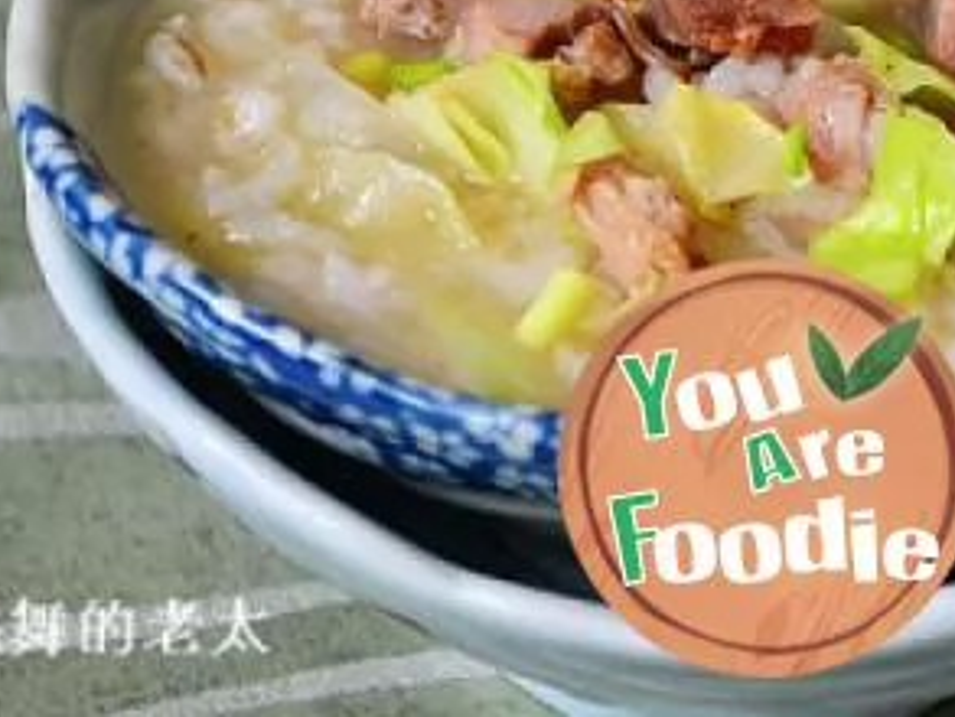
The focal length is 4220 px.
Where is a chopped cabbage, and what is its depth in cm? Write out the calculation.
Position in the image: (907, 206)
Endpoints: (862, 281), (946, 128)
Apparent size = √((946 - 862)² + (281 - 128)²) = 175 px
Real size ≈ 1.7 cm
Depth = focal length · real size / apparent size = 4220 · 1.7 / 175 = 41.0 cm
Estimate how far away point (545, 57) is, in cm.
42.1
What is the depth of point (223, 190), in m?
0.418
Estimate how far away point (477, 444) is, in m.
0.385
